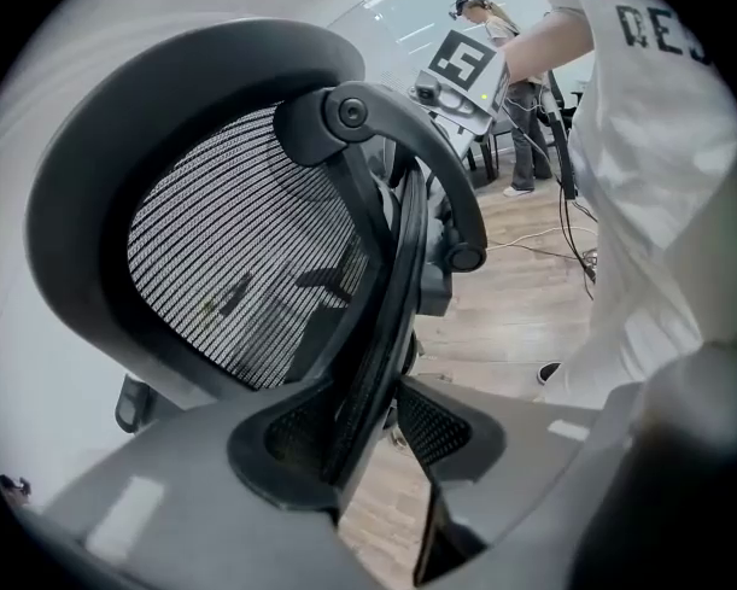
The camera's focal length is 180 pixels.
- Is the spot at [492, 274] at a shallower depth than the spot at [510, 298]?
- no
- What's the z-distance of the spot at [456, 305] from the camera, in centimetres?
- 108.3 centimeters
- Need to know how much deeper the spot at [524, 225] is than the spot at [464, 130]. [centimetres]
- 90.8 centimeters
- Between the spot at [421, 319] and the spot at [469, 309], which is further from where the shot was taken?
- the spot at [421, 319]
